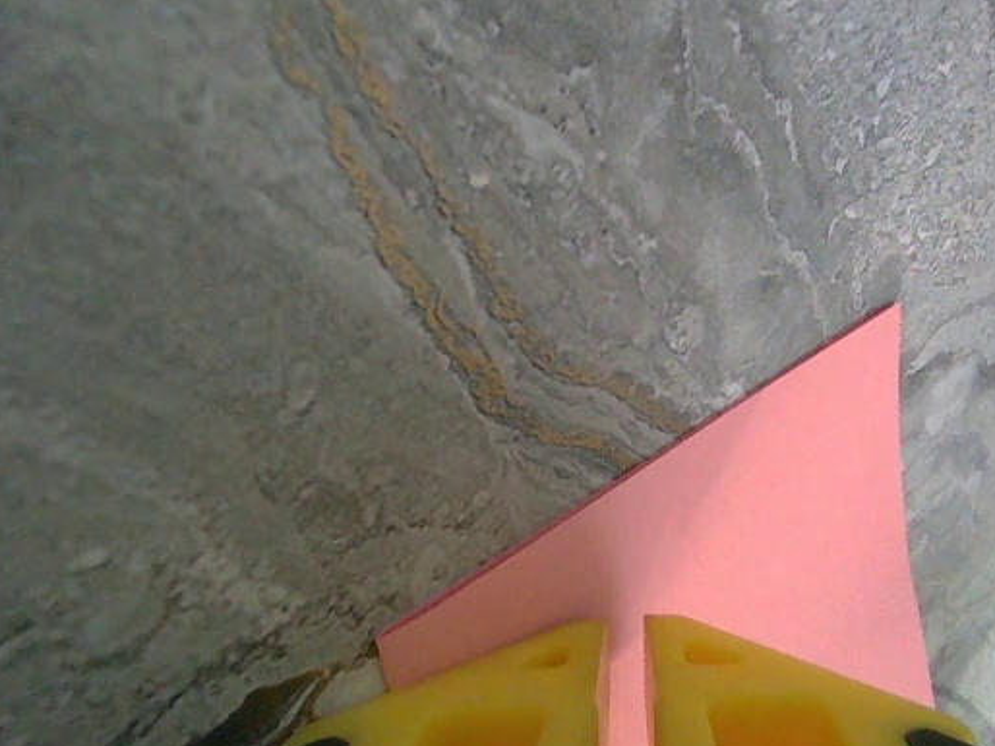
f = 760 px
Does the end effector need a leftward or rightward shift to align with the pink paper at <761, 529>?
right
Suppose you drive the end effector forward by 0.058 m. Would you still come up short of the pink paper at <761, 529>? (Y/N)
N
